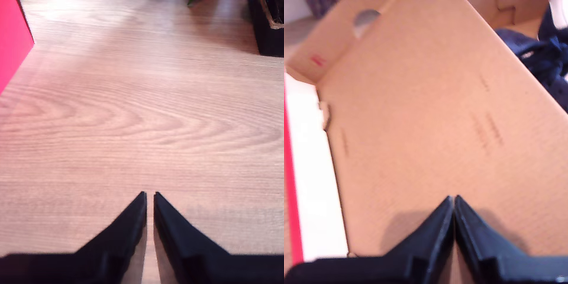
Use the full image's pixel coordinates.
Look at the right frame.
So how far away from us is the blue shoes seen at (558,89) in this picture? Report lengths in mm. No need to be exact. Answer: 211 mm
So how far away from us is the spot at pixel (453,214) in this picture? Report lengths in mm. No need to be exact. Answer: 113 mm
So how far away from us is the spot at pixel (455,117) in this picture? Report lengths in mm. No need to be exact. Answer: 208 mm
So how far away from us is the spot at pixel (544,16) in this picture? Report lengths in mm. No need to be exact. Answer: 318 mm
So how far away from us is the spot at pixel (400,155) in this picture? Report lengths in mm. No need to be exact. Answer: 233 mm
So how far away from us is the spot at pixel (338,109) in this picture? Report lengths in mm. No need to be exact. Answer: 313 mm
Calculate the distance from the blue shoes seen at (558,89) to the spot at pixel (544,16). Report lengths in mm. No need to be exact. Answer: 157 mm
